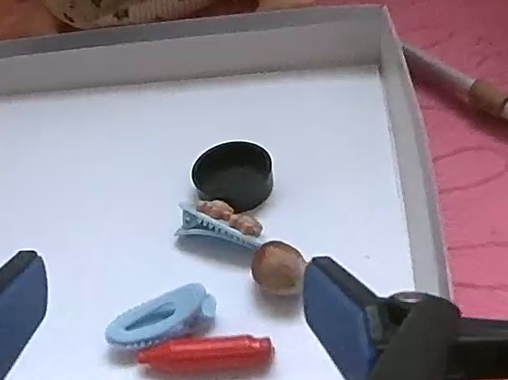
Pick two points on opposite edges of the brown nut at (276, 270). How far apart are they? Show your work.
Real span ~ 1.9 cm
Edge pixels: (272, 296), (282, 242)
Apparent span = sqrt((282 - 272)**2 + (296 - 242)**2) = 55 px
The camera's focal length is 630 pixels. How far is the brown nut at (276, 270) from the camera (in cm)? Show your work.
Distance = focal length * real span / apparent span = 630 * 1.9 / 55 = 21.8 cm
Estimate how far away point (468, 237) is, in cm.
21.6
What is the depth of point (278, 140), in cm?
28.0
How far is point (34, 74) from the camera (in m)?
0.35
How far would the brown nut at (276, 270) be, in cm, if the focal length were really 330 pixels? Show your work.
Distance = focal length * real span / apparent span = 330 * 1.9 / 55 = 11.4 cm
